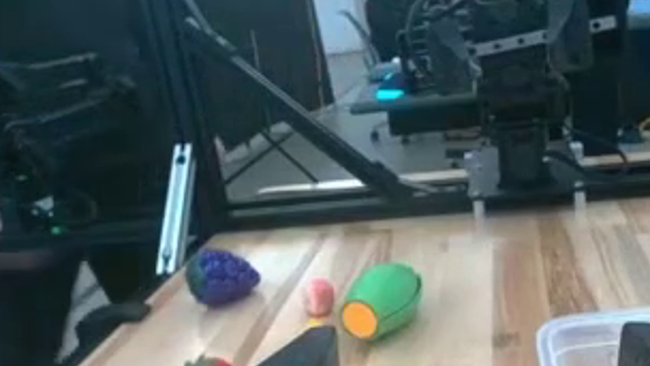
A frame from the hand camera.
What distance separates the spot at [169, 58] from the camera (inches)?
roughly 30.4 inches
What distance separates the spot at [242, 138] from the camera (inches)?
roughly 34.0 inches
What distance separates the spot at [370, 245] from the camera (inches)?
roughly 27.7 inches
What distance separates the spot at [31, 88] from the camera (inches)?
roughly 34.2 inches
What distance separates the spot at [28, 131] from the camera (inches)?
roughly 33.9 inches
